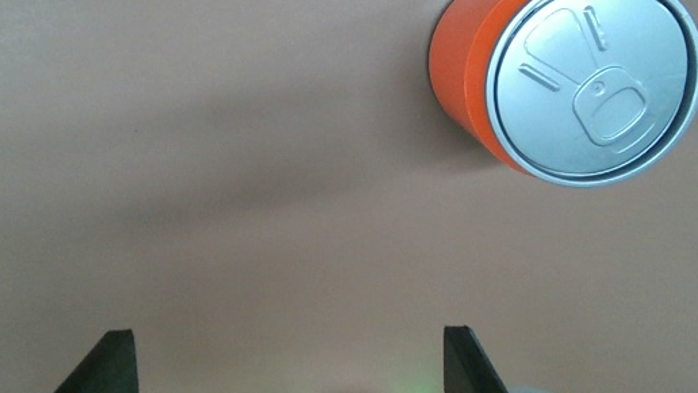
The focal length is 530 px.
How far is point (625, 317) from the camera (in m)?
0.679
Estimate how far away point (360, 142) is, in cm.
62.4
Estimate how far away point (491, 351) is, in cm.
69.7
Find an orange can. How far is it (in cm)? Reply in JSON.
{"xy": [570, 67], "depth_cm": 39.1}
